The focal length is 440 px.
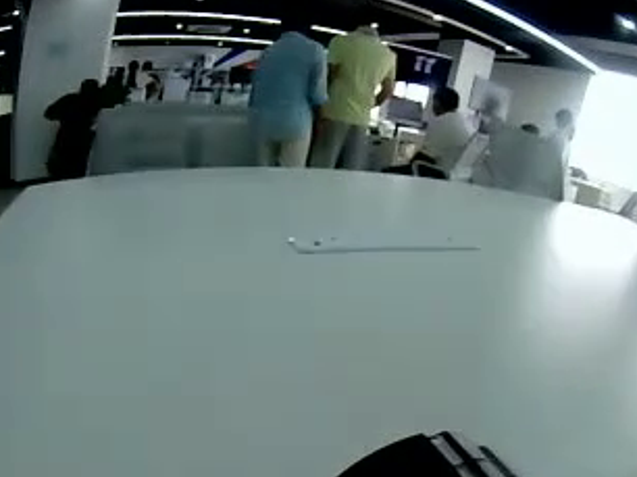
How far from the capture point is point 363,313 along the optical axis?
396 mm

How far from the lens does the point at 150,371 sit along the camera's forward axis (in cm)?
29.1

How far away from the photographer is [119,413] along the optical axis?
0.813 ft

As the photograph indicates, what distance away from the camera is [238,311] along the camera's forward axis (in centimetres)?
38.0

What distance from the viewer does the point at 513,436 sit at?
24.7cm

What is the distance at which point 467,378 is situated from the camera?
12.18 inches

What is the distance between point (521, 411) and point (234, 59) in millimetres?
6353

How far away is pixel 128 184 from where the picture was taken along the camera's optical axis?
82.2 centimetres

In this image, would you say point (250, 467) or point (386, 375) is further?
point (386, 375)

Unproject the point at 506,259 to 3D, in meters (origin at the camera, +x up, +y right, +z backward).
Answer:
(-0.024, 0.272, -0.605)

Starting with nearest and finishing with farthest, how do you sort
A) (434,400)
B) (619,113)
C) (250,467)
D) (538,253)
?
(250,467), (434,400), (538,253), (619,113)

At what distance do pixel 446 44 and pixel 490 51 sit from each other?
646mm

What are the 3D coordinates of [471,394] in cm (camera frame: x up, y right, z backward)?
(-11.1, 10.9, -28.9)

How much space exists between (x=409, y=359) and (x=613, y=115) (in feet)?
19.63

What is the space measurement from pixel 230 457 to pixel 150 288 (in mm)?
231

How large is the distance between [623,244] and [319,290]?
0.84 m

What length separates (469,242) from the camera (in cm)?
65.4

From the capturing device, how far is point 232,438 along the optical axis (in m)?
0.24

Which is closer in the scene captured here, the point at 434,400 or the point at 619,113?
the point at 434,400

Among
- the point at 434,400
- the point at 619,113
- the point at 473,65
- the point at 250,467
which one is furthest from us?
the point at 473,65

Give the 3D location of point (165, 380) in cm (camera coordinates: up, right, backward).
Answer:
(-8.9, -11.0, -28.4)

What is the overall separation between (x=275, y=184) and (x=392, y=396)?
641mm

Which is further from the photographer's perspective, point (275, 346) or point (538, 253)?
point (538, 253)
